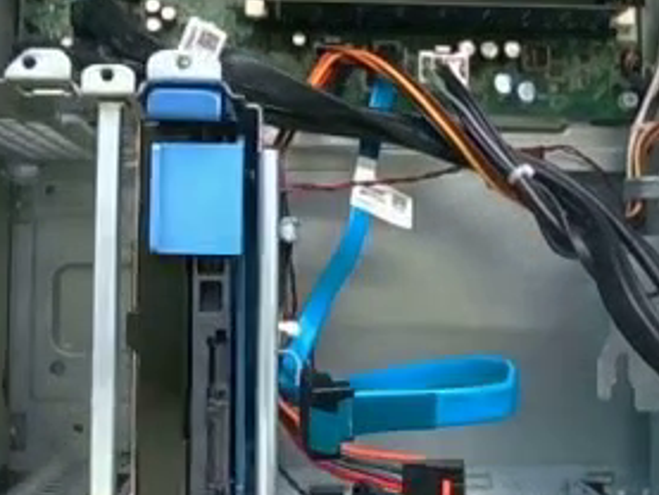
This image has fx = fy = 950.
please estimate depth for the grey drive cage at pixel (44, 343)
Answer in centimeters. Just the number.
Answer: 37.0
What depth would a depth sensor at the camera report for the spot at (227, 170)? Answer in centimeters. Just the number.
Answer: 22.3
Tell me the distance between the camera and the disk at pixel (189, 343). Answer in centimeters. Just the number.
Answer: 22.6
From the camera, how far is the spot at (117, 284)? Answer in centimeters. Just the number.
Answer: 22.4
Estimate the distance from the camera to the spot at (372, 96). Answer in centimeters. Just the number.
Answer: 33.0
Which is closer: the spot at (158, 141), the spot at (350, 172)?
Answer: spot at (158, 141)
